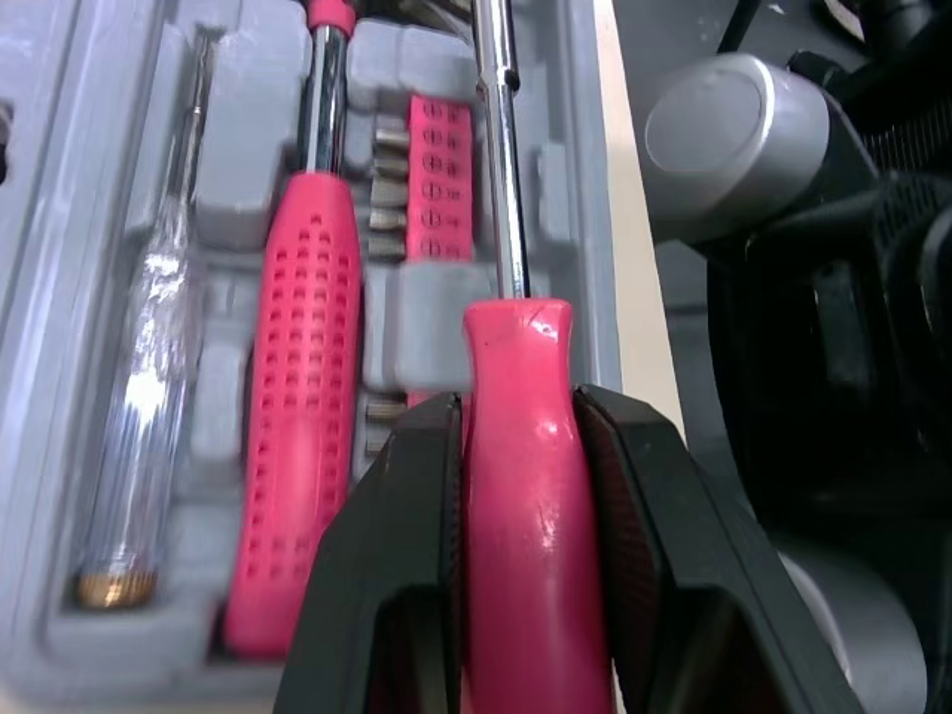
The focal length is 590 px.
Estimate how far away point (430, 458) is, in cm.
7.4
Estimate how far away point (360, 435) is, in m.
0.130
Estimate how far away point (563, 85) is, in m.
0.166
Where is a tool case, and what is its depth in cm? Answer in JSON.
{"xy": [94, 70], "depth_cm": 13.4}
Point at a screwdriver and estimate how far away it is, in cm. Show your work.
Location: (308, 308)
Edge pixels: (258, 324), (357, 335)
Span in the image = √((357 − 258)² + (335 − 324)²) = 100 px
Real span ≈ 2.1 cm
Distance = focal length × real span / span in the image = 590 × 2.1 / 100 = 12.4 cm
